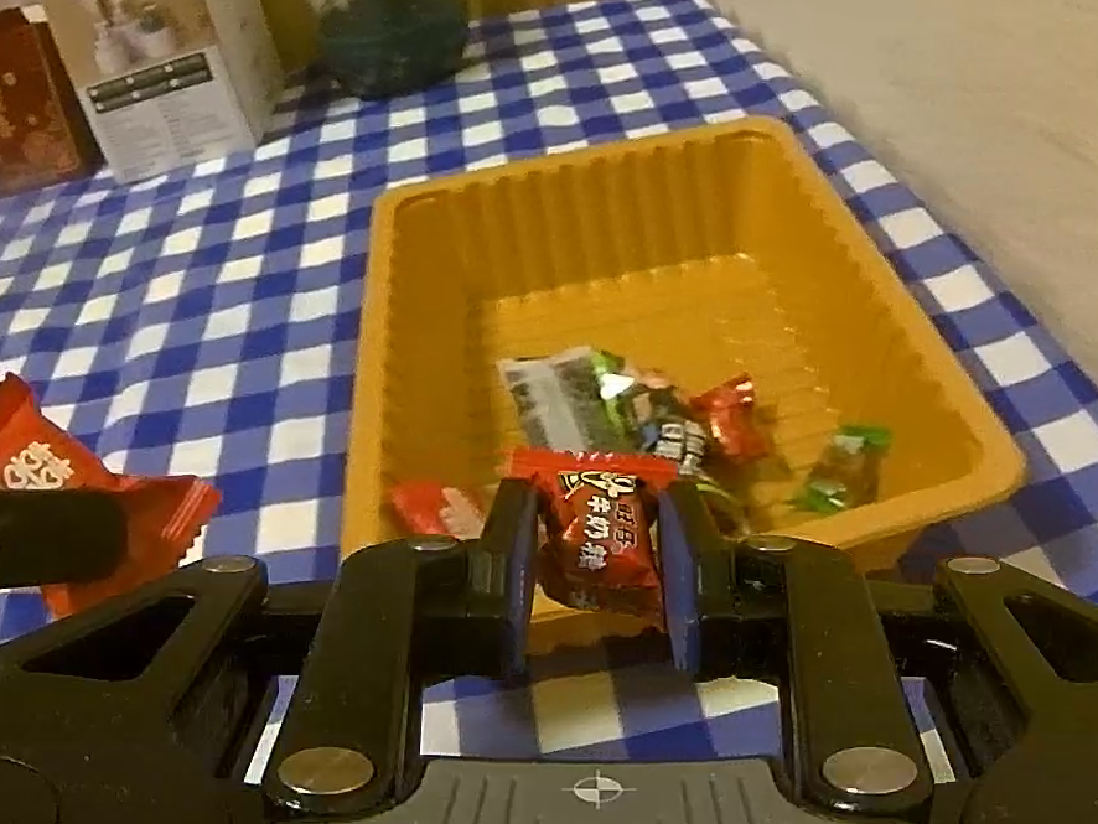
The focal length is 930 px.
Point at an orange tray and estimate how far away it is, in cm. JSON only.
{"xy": [705, 254], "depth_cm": 48.9}
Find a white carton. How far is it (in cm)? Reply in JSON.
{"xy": [154, 14], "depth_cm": 62.0}
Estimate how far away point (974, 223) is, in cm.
46.1
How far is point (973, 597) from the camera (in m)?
0.081
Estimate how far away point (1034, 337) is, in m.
0.400
